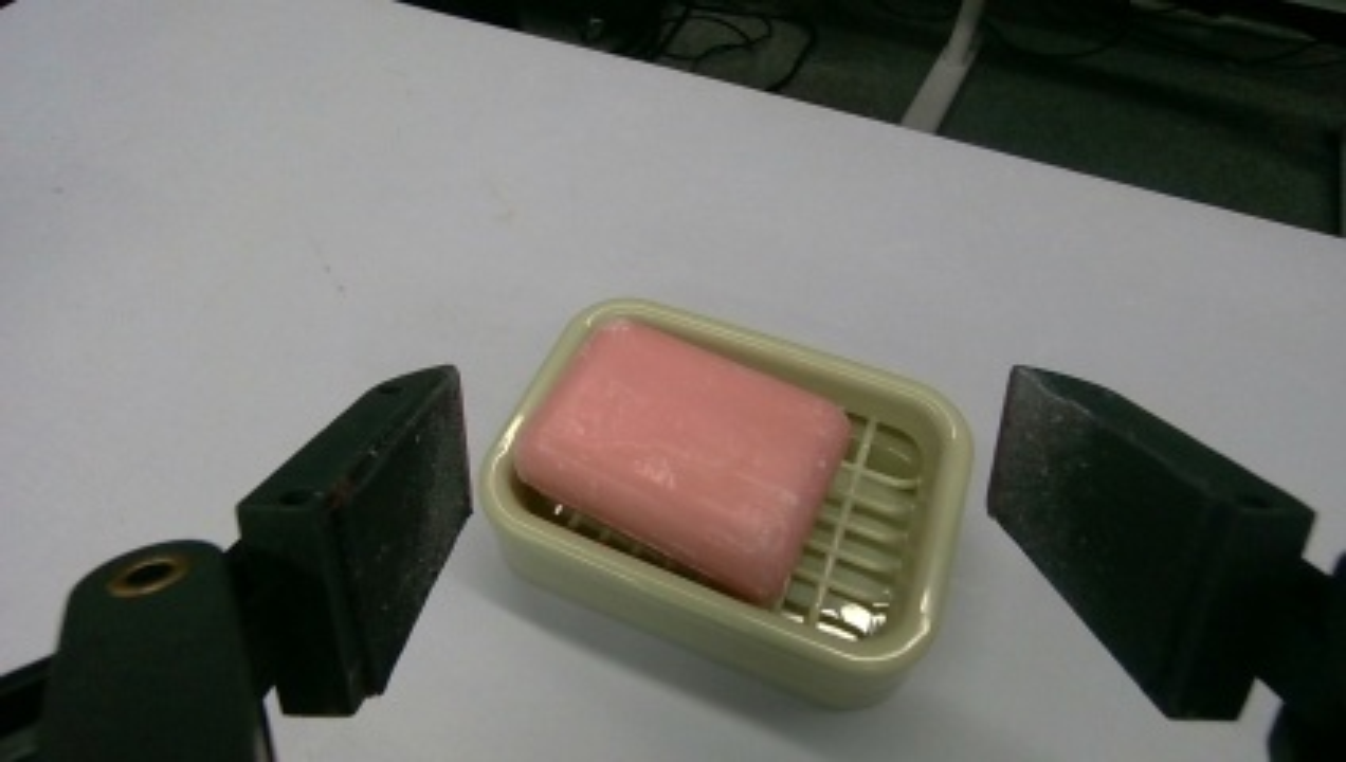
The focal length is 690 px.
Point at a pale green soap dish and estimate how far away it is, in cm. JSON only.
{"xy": [833, 642], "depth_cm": 15.7}
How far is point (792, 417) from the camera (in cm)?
17.6
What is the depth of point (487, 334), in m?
0.253
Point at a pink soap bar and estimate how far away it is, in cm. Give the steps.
Pixel: (674, 442)
Edge pixels: (555, 384), (814, 513)
Size in the image = √((814 − 555)² + (513 − 384)²) = 289 px
True size ≈ 7.4 cm
Distance from the camera = focal length × true size ÷ size in the image = 690 × 7.4 ÷ 289 = 17.7 cm
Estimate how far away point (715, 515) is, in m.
0.164
